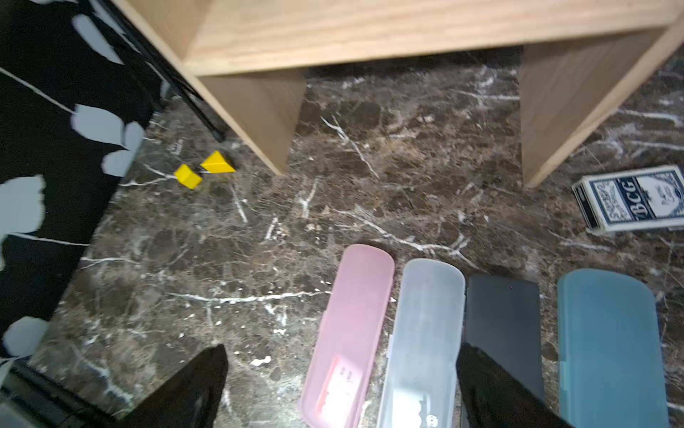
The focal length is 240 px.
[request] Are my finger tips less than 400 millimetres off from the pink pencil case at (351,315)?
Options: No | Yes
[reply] Yes
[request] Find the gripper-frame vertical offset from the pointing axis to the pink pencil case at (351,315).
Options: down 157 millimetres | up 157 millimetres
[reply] down 157 millimetres
